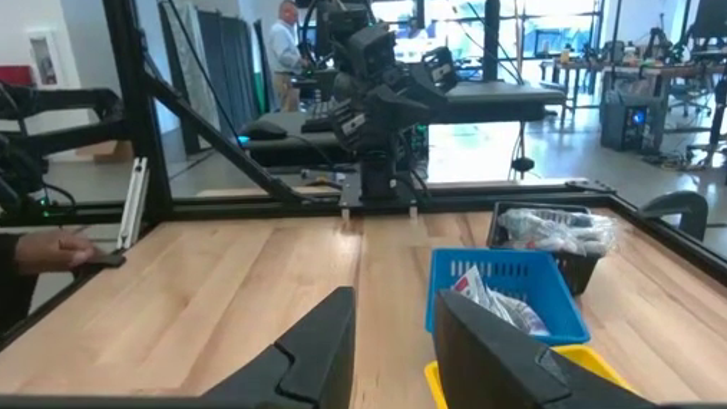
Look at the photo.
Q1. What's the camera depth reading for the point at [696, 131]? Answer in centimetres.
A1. 419.0 centimetres.

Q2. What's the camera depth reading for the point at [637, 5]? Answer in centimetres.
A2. 399.9 centimetres.

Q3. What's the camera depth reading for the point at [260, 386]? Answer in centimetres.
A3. 5.9 centimetres.

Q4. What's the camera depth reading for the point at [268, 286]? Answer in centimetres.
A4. 52.8 centimetres.

